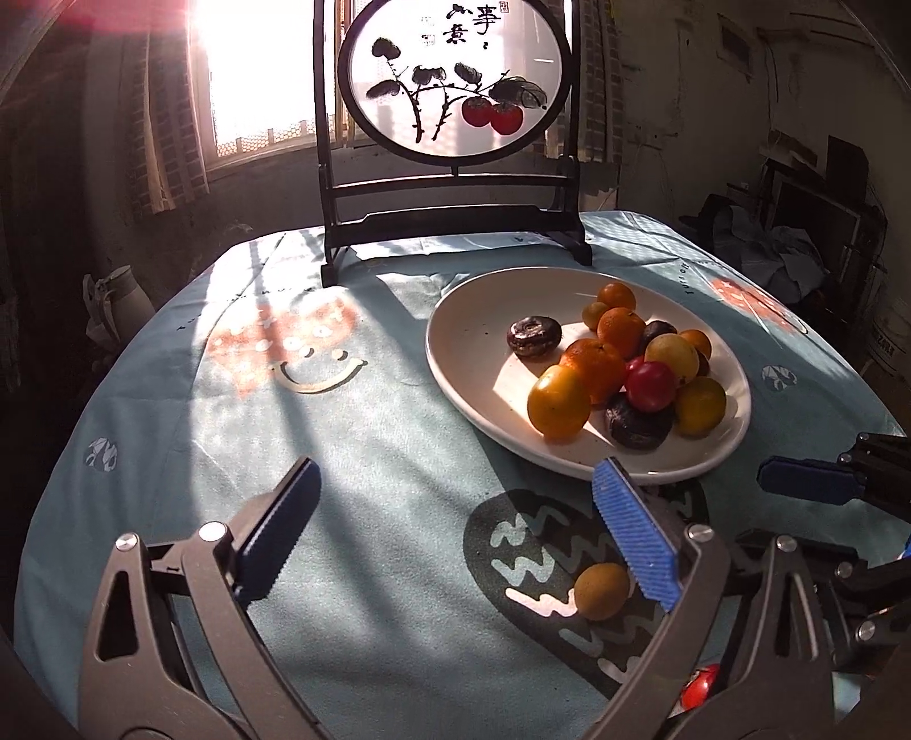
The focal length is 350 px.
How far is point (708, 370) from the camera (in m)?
0.210
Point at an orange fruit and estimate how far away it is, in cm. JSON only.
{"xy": [599, 363], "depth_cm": 20.8}
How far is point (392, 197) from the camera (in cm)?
94.5
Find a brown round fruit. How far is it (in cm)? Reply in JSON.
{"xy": [602, 587], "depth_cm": 11.9}
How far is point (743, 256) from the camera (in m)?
0.790
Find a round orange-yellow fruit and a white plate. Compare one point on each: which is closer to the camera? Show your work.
Round orange-yellow fruit: pixel (558, 407), depth: about 18.5 cm
White plate: pixel (488, 383), depth: about 24.3 cm
Compare the depths: 18.5 < 24.3
Closer to the camera: round orange-yellow fruit
